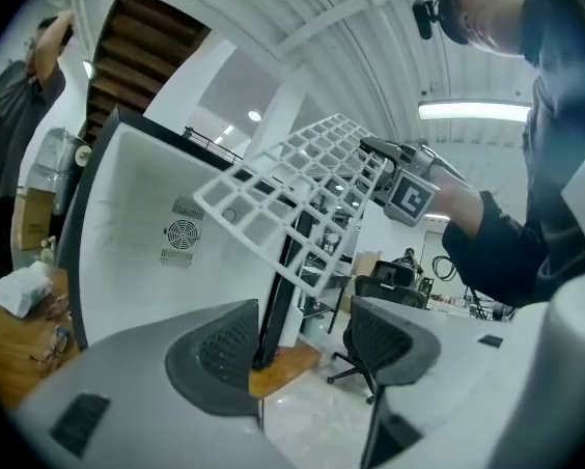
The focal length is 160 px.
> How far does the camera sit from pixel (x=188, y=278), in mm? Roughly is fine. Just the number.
447
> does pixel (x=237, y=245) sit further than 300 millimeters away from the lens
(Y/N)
Y.
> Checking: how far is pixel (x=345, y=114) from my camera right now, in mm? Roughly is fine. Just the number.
1761
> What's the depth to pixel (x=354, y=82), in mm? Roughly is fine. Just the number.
1224
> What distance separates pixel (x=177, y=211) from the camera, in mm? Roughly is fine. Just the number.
389
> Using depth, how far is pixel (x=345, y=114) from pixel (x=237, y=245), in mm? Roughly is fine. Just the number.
2292
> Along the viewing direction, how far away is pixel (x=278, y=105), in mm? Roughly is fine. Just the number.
1157
